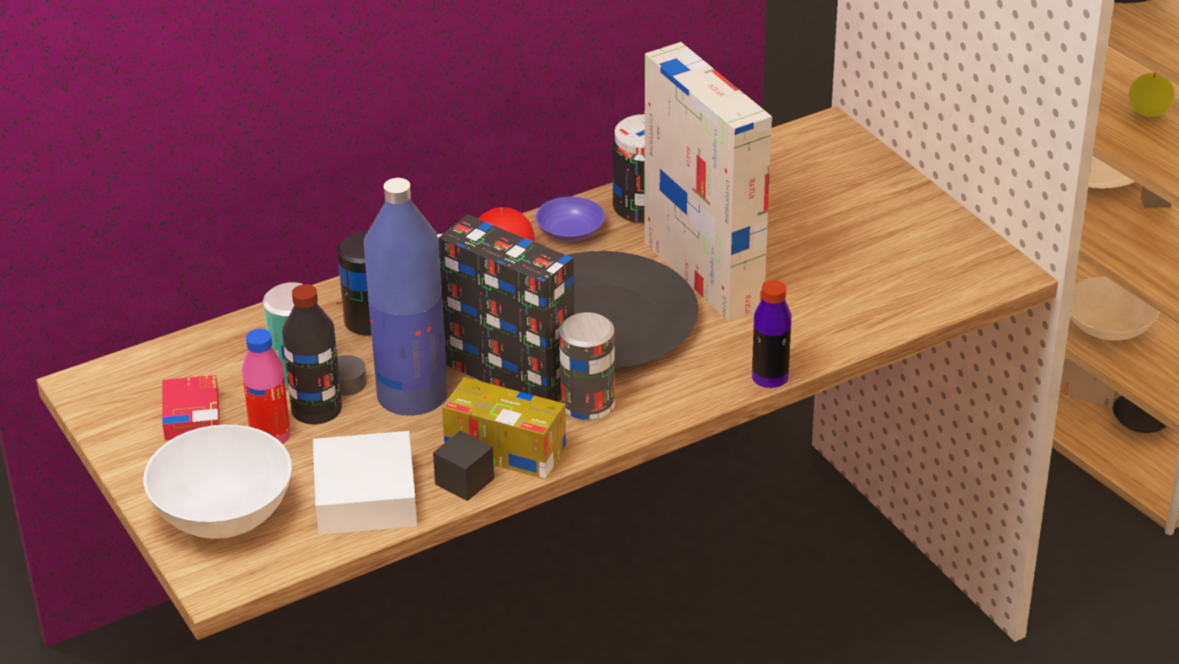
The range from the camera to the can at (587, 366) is 2.86 meters.
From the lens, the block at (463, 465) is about 2.78 meters away.
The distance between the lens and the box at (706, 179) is 3.00 meters.
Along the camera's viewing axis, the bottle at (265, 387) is 2.83 meters out.
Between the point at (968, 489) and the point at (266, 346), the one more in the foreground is the point at (266, 346).
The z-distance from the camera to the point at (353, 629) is 3.56 meters.
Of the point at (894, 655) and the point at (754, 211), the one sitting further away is the point at (894, 655).
